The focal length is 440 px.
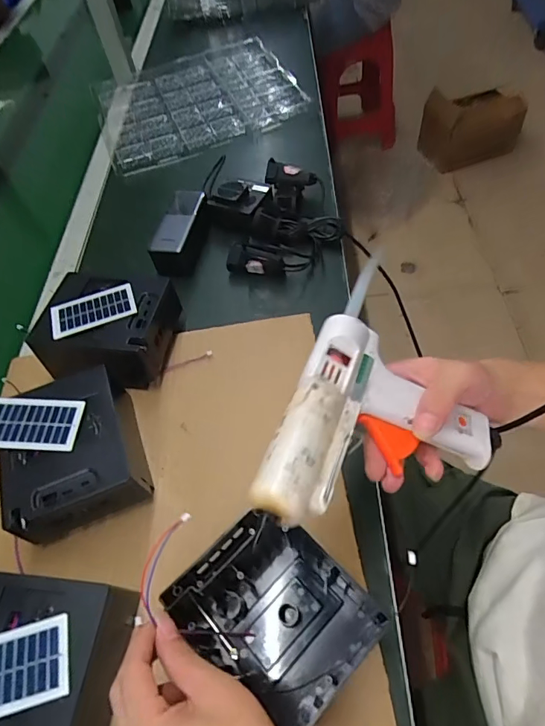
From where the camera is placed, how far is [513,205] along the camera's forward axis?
1.647m

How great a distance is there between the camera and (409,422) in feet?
1.111

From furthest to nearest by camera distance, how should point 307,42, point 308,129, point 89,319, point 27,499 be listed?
point 307,42 > point 308,129 > point 89,319 > point 27,499

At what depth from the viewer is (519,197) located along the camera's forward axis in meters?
1.641

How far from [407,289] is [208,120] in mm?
1010

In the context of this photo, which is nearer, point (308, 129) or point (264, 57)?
point (308, 129)

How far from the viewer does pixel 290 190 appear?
0.687 m

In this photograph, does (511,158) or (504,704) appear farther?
(511,158)

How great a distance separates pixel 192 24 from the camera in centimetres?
117.9

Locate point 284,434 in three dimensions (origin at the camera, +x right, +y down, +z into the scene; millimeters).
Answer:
(8, 47, 294)

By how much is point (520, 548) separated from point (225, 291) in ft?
1.589

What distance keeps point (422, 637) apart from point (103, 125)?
109.8 centimetres

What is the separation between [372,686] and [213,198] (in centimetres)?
60.7

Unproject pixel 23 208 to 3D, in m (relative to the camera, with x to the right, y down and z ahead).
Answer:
(-0.647, -0.402, 1.151)

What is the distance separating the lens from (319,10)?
1.284 metres

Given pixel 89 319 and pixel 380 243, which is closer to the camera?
pixel 89 319

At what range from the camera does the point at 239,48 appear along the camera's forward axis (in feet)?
3.216

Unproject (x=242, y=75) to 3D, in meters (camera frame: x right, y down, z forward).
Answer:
(-0.065, -0.624, 0.960)

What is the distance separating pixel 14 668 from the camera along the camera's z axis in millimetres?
321

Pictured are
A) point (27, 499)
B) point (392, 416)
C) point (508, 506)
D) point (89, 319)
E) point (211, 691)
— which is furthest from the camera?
point (508, 506)

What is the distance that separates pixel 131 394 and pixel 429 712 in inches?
20.38

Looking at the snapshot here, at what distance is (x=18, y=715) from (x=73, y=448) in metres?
0.200

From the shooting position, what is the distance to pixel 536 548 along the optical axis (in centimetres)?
49.3
